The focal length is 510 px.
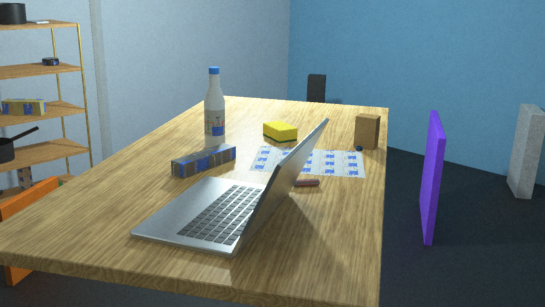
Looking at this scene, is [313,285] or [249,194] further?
[249,194]

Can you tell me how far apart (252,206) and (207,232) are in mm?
145

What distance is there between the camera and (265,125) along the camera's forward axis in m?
1.579

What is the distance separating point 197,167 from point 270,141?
0.346 m

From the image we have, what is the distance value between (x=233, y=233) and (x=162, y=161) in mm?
477

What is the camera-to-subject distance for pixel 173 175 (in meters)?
1.254

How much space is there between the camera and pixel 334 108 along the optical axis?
196.7 centimetres

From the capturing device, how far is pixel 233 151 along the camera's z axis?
4.478ft

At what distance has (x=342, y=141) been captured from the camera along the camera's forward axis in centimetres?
156.5

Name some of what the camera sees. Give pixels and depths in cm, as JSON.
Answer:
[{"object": "box", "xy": [202, 160], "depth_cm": 127.4}, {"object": "sponge", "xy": [280, 131], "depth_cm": 151.2}, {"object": "laptop", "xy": [225, 208], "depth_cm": 105.2}, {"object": "screwdriver", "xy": [306, 183], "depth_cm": 119.8}]

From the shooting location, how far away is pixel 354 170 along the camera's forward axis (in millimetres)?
1321

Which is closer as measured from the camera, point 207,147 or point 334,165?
point 334,165

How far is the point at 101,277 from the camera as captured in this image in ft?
2.816

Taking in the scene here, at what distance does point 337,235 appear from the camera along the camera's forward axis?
97.7 centimetres

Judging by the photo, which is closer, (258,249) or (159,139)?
(258,249)

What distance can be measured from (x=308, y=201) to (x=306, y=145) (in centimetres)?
21.1

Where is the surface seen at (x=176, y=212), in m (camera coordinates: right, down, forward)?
(-0.194, 0.120, 1.027)

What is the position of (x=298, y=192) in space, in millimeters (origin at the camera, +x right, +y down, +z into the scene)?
(60, 91, 1171)
